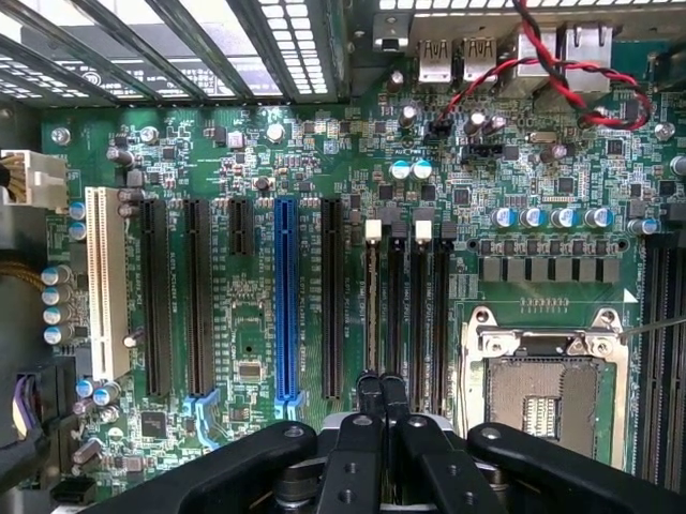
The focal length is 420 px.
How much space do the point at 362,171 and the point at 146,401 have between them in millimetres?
149

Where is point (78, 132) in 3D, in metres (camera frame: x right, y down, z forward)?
(-0.122, -0.060, 0.193)

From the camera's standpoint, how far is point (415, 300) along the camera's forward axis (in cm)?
18.9

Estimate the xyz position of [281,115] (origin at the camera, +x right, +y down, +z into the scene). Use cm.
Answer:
(-2.7, -6.6, 18.9)

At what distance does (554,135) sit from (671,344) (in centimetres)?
10.7

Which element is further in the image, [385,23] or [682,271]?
[682,271]

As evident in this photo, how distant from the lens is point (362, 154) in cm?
18.9

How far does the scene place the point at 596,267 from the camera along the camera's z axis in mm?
184

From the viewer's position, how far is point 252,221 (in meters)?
0.191

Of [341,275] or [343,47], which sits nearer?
[343,47]

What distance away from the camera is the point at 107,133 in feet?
0.632

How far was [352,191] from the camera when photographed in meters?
0.190

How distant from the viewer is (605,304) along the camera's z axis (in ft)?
0.617

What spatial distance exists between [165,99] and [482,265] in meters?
0.157

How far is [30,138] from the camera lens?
0.630 ft

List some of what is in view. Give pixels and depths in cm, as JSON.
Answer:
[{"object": "open processor socket", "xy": [540, 390], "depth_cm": 19.0}]

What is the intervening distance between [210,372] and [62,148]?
0.124 m

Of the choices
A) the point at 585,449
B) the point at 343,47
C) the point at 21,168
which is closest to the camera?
the point at 343,47
